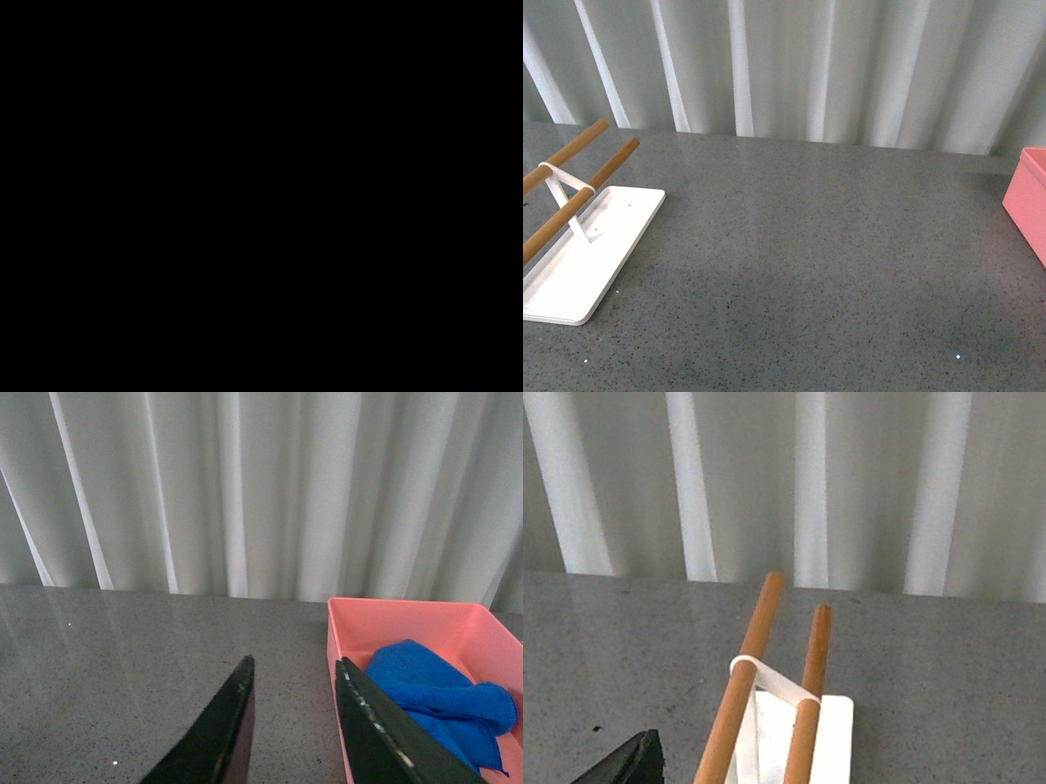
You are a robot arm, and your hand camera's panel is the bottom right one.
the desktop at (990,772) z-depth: 45.9 centimeters
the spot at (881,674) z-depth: 58.4 centimeters
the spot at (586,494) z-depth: 72.1 centimeters
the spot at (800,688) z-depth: 38.2 centimeters
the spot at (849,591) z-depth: 73.9 centimeters
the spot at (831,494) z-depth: 67.0 centimeters
